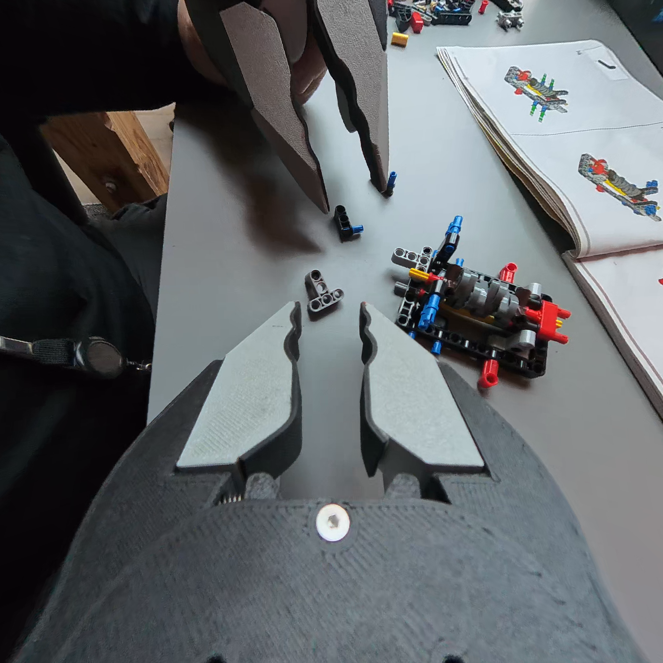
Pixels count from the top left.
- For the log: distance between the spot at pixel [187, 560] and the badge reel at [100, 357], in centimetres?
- 18 cm
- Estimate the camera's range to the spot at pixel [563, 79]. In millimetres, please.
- 280 mm
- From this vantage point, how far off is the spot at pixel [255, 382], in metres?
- 0.09 m
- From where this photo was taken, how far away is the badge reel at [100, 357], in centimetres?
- 18 cm
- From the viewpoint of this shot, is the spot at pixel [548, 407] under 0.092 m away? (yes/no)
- no
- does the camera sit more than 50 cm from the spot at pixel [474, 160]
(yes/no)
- no
